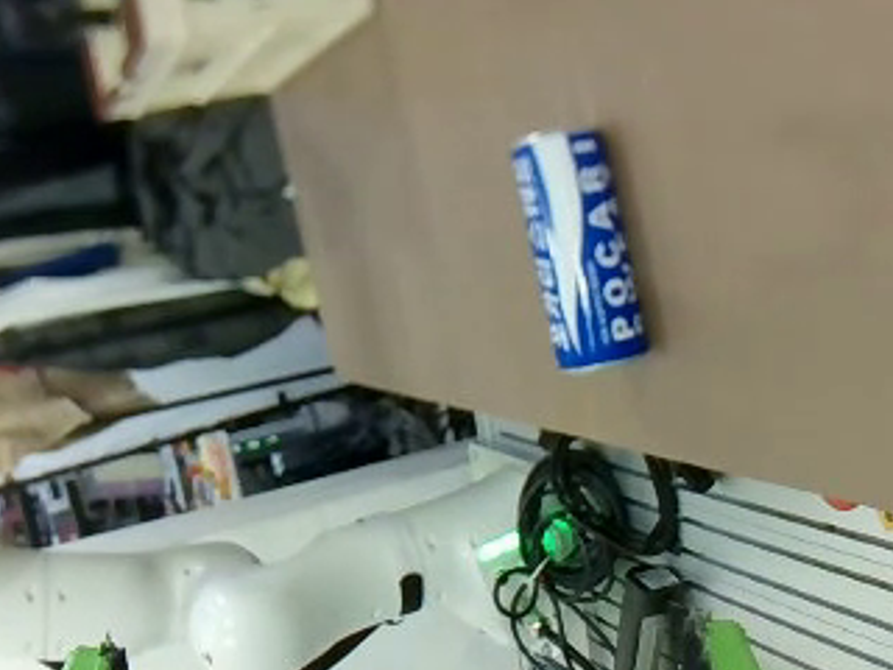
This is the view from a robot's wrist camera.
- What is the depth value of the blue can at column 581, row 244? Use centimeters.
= 54.2
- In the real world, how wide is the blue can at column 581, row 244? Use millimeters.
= 53
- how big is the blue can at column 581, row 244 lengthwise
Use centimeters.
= 13.1
